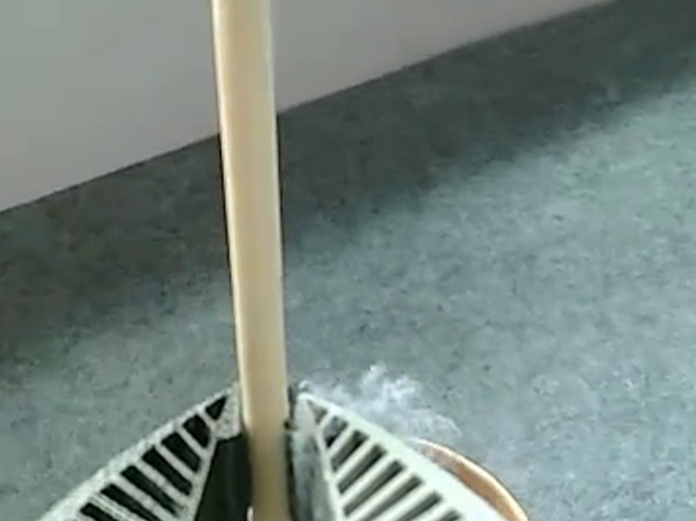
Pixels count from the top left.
3D dist the spot at pixel column 589, row 345 to the spot at pixel column 126, row 486: 39.1 centimeters
the spot at pixel column 589, row 345 z distance from camera: 46.8 centimeters
depth to the spot at pixel column 187, row 494: 11.2 centimeters
